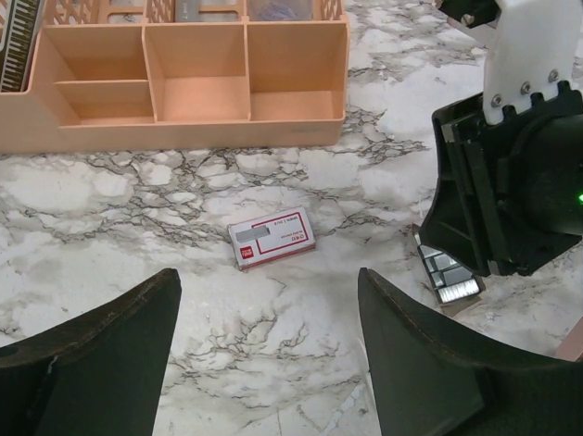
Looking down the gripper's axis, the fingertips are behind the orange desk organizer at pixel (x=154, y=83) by 9 inches.
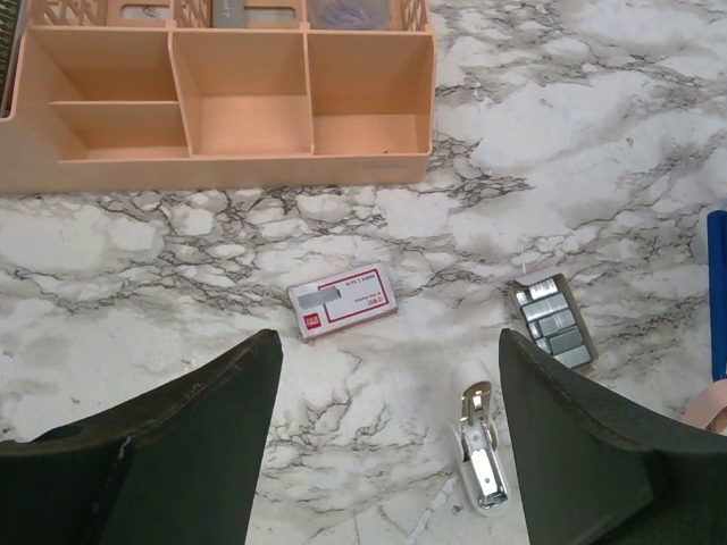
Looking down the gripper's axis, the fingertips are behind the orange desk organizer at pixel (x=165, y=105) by 8 inches.
